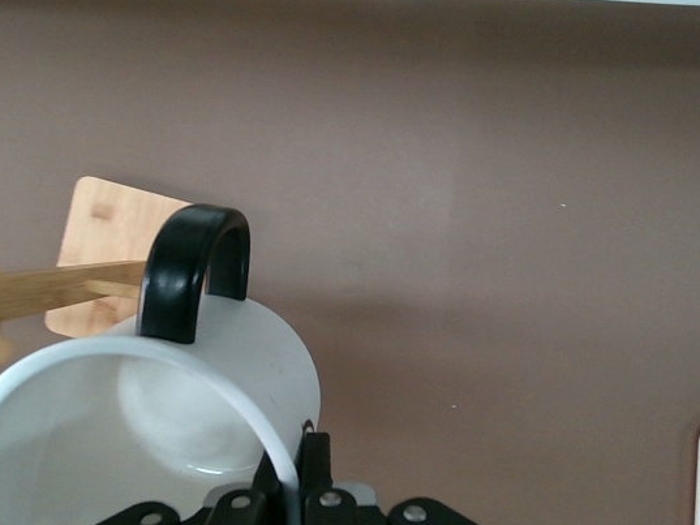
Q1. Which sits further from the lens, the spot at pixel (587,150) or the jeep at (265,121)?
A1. No jeep in this image

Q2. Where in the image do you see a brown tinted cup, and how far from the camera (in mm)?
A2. Not visible

